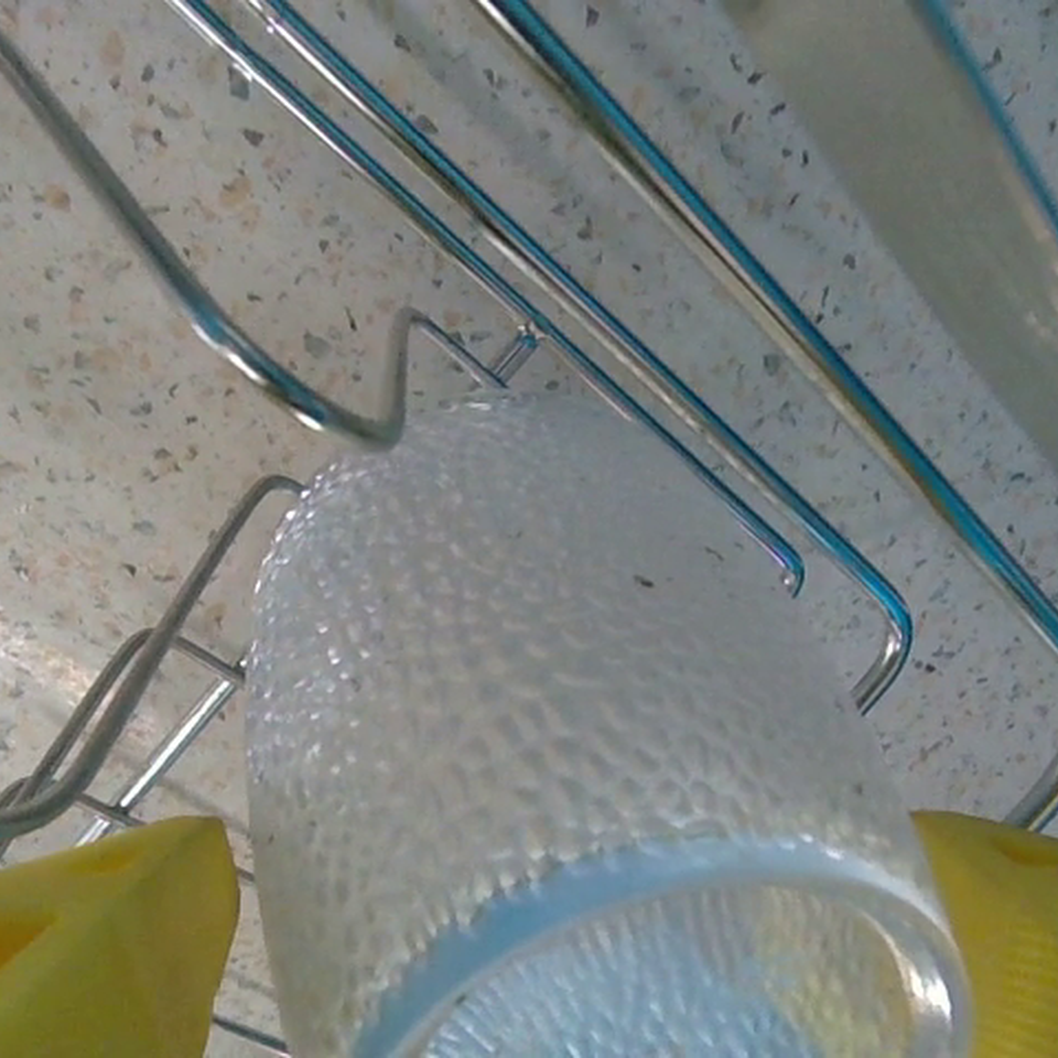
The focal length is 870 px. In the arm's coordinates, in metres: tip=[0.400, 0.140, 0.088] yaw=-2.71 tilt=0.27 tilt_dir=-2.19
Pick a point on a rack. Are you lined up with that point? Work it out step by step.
Rack: pixel (772, 309)
Where the gripper would land: (560, 858)
Offset right in the image: about 0.059 m
Offset up in the image: about 0.051 m
Image right, in the arm's axes = (cos(yaw), sin(yaw)) = (cos(-2.71), sin(-2.71)) = (-0.908, -0.418)
Image up, in the arm's axes = (-sin(yaw), cos(yaw)) = (0.418, -0.908)
Move = offset right * image right + offset up * image up = 0.059 * (-0.908, -0.418) + 0.051 * (0.418, -0.908) = (-0.032, -0.071) m
New position = tip + move = (0.400, 0.140) + (-0.032, -0.071) = (0.368, 0.069) m
Distance to move = sqrt((-0.032)^2 + (-0.071)^2) = 0.078 m
Lined up (within 0.02 m)? 0.078 >= 0.02, so no
